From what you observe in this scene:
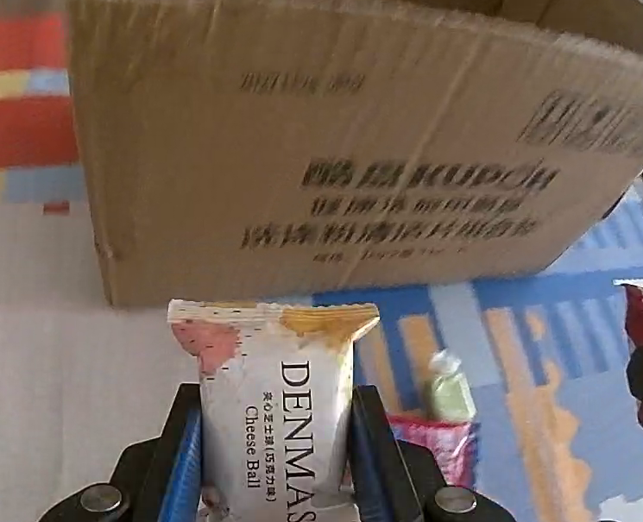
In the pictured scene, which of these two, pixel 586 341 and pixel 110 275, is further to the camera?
pixel 586 341

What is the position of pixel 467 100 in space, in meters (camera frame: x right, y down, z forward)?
(0.044, -0.047, 0.149)

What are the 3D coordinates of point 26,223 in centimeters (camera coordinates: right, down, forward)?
(-14.3, -1.9, 23.0)

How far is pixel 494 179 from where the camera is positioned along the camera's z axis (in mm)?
188

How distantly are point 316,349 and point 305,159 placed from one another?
0.07 m

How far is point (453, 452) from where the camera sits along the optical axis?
20.4 centimetres

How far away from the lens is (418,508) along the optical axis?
0.271 ft

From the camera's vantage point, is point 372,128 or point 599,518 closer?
point 372,128

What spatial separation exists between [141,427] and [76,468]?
0.03 metres

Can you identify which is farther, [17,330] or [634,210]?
[634,210]

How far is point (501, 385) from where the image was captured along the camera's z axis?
0.804ft

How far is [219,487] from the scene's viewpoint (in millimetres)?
107

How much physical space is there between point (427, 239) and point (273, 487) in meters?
0.14

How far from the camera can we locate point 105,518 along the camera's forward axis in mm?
71

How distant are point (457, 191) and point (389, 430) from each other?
112 millimetres

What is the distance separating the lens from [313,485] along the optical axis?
0.11m

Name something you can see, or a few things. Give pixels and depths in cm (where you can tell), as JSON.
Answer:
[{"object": "small green candy", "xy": [448, 393], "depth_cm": 22.4}, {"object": "pink-red packet", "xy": [435, 444]}, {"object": "open brown cardboard box", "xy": [353, 129], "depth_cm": 15.1}]

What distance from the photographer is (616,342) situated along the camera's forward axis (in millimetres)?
278
